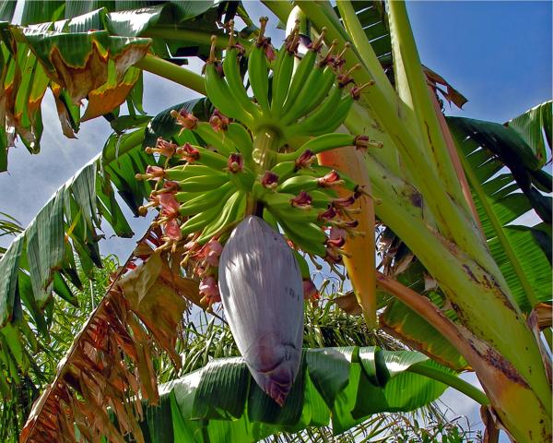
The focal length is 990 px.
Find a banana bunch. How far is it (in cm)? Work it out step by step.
Pixel: (261, 157)
Edges: (192, 270), (322, 35)
Size in pixels = sqrt((322 - 192)^2 + (270 - 35)^2) = 269 px
Physical size: about 39.2 cm
Depth = focal length * physical size / size in pixels = 990 * 39.2 / 269 = 144.3 cm
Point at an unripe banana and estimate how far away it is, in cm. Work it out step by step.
Pixel: (320, 145)
Edges: (276, 158), (355, 136)
Size in pixels = sqrt((355 - 276)^2 + (158 - 136)^2) = 82 px
Physical size: about 11.9 cm
Depth = focal length * physical size / size in pixels = 990 * 11.9 / 82 = 143.7 cm
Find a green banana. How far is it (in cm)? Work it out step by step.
Pixel: (222, 89)
Edges: (211, 37), (248, 125)
Size in pixels = sqrt((248 - 211)^2 + (125 - 37)^2) = 95 px
Physical size: about 14.2 cm
Depth = focal length * physical size / size in pixels = 990 * 14.2 / 95 = 148.0 cm
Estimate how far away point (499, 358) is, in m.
1.57
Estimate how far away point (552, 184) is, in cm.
209.6
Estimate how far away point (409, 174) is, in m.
1.70
